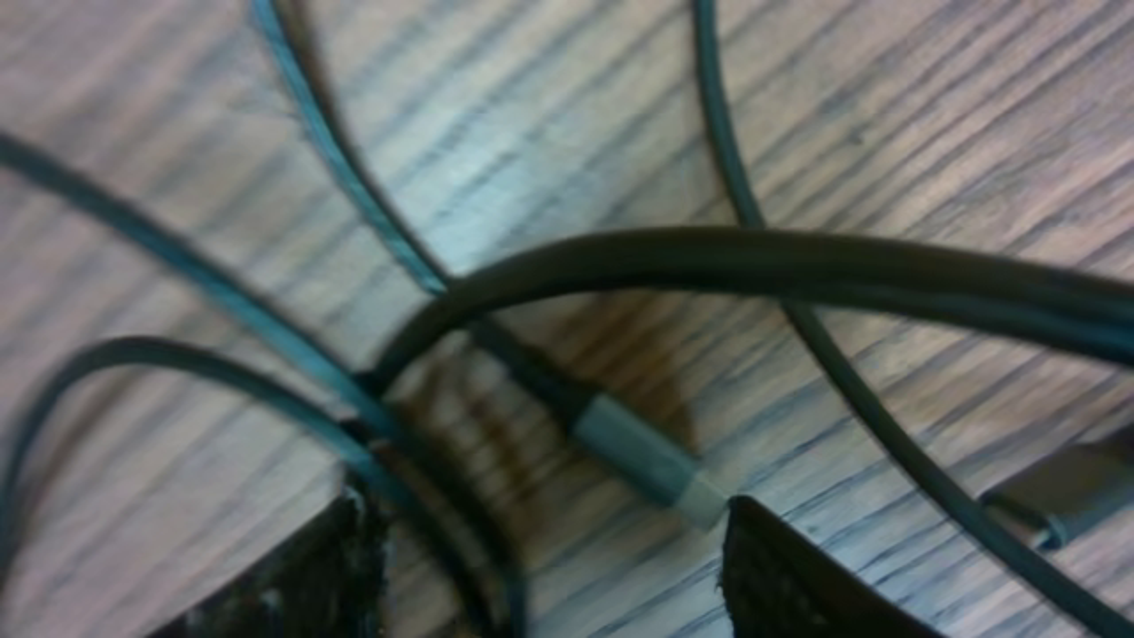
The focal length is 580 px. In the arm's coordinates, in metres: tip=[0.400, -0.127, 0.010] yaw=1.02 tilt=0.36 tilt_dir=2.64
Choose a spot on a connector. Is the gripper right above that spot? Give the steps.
Connector: at (660, 468)
Where the gripper would land: (562, 490)
Gap right in the picture: about 0.018 m
Gap up in the picture: about 0.007 m
Picture right, in the arm's axes = (cos(yaw), sin(yaw)) = (cos(1.02), sin(1.02)) = (0.523, 0.852)
Picture up, in the arm's axes = (-sin(yaw), cos(yaw)) = (-0.852, 0.523)
Move = gap right * picture right + gap up * picture up = 0.018 * (0.523, 0.852) + 0.007 * (-0.852, 0.523) = (0.003, 0.019) m
Goal = tip + move = (0.400, -0.127) + (0.003, 0.019) = (0.403, -0.108) m
Distance to move = sqrt(0.003^2 + 0.019^2) = 0.019 m
Lined up (within 0.02 m)? 0.019 < 0.02, so yes
